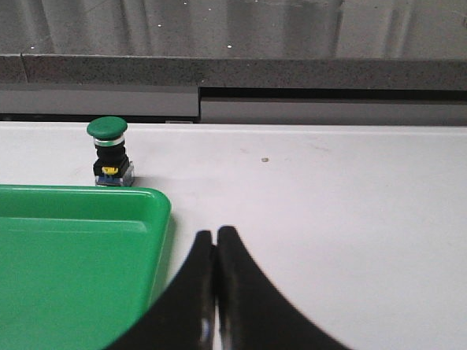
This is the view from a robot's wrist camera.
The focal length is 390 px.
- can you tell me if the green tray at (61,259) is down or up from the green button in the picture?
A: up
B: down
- B
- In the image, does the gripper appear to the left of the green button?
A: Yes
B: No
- B
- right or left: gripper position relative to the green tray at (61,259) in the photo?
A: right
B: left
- A
